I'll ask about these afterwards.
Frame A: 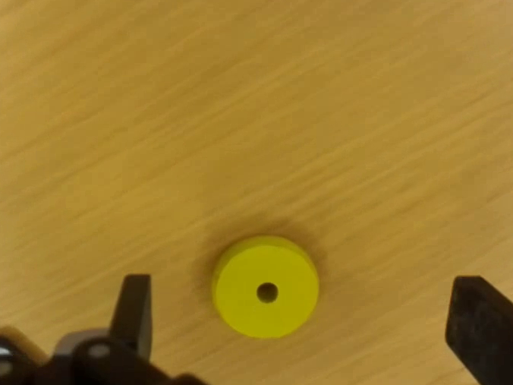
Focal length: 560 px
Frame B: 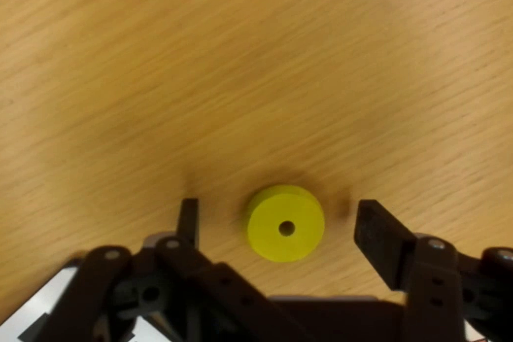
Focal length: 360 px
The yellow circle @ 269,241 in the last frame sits 15.9 centimeters from the camera.
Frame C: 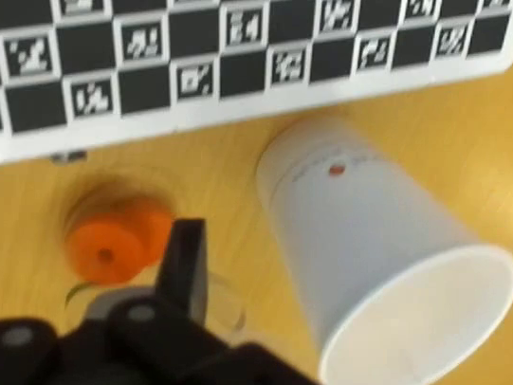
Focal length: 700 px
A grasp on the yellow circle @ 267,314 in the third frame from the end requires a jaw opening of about 3.6 centimeters.
